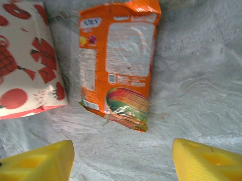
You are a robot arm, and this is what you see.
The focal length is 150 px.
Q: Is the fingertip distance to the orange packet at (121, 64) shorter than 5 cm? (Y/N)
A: N.
